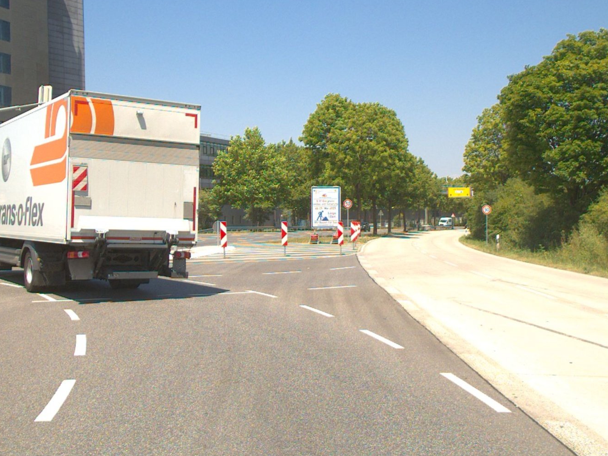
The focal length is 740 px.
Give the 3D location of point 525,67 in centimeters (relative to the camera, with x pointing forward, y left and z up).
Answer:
(4141, -1228, 847)

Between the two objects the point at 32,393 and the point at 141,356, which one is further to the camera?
the point at 141,356

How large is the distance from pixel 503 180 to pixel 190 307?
194 ft

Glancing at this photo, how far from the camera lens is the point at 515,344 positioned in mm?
9465

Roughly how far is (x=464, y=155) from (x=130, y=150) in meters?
58.7

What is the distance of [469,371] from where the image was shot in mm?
7541

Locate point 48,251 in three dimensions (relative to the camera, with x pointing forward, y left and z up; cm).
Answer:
(1457, 506, -45)

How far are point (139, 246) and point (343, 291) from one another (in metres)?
4.80

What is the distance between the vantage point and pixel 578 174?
126 ft

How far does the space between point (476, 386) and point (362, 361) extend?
1.57 metres

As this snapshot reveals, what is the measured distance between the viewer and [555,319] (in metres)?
12.1

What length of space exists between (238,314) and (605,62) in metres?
33.8

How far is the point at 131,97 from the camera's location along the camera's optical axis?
13103mm

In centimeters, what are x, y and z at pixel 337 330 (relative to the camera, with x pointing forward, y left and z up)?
(1025, -45, -134)

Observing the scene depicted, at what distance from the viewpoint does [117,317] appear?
1134 cm

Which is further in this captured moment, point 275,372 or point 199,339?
point 199,339

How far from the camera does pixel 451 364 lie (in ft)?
26.2

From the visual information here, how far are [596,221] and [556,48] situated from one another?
10666mm

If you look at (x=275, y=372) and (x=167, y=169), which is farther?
(x=167, y=169)

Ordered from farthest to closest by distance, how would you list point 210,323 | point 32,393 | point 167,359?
point 210,323 > point 167,359 > point 32,393

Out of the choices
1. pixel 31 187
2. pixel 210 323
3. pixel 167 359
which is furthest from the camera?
pixel 31 187

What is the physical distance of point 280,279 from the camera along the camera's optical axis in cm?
1919

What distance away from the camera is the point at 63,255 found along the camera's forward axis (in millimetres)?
14630
